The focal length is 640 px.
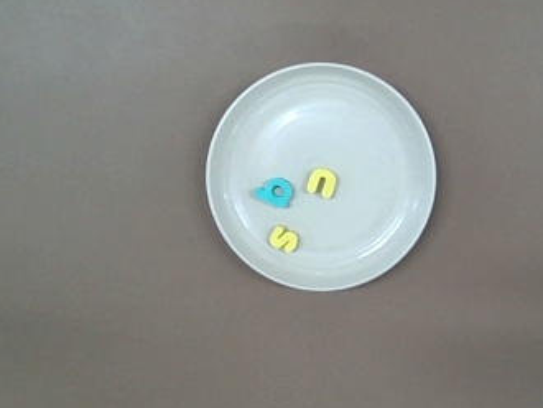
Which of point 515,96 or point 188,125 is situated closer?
point 515,96

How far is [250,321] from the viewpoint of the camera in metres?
0.603

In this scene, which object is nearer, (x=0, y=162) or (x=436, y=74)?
(x=436, y=74)

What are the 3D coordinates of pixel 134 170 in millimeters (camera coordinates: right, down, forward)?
(-123, -31, 597)

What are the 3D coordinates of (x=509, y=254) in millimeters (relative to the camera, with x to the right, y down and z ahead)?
(217, 46, 560)

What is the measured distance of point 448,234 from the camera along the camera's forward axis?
56.5 cm

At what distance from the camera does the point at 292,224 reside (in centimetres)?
57.7

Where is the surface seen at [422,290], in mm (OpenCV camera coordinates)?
(139, 80, 576)

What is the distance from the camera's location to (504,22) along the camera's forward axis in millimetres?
533

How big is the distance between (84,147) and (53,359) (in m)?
0.208

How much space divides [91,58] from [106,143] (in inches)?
3.01

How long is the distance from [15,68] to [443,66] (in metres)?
0.382

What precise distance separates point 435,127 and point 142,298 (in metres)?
0.314

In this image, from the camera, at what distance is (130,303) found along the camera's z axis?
2.022ft

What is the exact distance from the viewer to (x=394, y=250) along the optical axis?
55.6cm

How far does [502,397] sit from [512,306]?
0.293 ft

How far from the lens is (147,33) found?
1.895 feet

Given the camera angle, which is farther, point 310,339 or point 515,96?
point 310,339

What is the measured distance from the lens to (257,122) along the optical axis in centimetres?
56.3

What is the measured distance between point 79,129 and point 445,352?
1.291 feet

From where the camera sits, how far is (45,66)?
1.951ft
